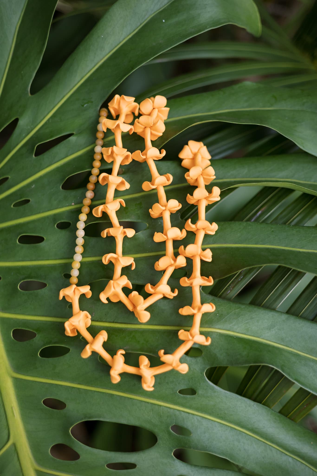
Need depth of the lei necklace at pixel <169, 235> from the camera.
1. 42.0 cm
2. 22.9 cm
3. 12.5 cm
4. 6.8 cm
1. 42.0 cm
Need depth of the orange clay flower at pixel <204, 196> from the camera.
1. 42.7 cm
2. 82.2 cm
1. 42.7 cm
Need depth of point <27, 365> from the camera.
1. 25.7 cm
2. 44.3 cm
2. 44.3 cm
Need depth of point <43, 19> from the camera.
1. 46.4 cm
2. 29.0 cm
1. 46.4 cm
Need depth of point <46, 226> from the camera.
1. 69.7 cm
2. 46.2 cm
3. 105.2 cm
2. 46.2 cm
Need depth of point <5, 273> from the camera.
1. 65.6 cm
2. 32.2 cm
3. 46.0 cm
3. 46.0 cm
